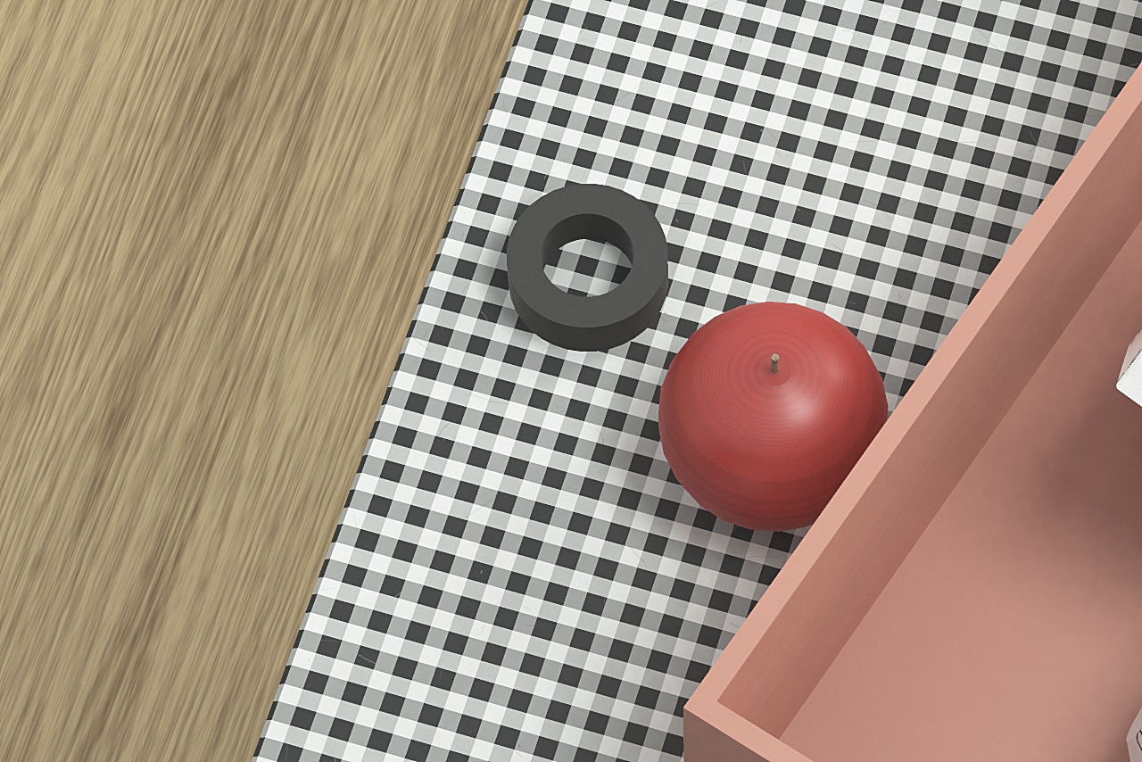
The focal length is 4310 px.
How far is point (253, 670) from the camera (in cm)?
208.1
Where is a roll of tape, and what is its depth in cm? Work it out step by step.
Position in the image: (579, 222)
Opposite edges: (587, 184), (587, 351)
Span in the image = 351 - 184 = 167 px
Real span: about 5.9 cm
Distance from the camera = focal length * real span / span in the image = 4310 * 5.9 / 167 = 152.3 cm
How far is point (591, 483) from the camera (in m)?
1.458
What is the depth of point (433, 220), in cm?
218.3
